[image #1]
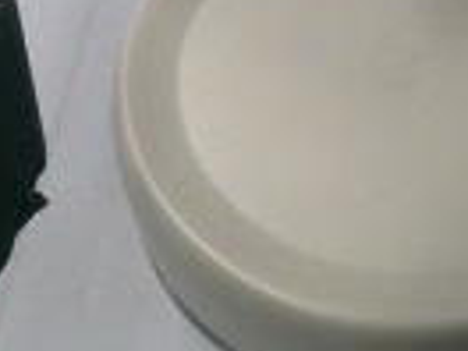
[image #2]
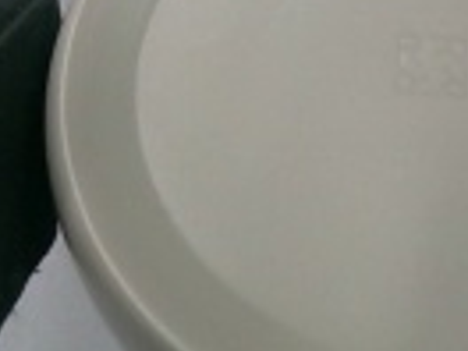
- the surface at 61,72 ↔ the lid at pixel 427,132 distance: 40 mm
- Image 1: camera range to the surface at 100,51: 295 mm
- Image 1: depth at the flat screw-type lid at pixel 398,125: 118 mm
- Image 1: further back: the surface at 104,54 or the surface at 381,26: the surface at 104,54
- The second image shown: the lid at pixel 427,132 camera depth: 80 mm
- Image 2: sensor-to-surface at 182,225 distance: 80 mm
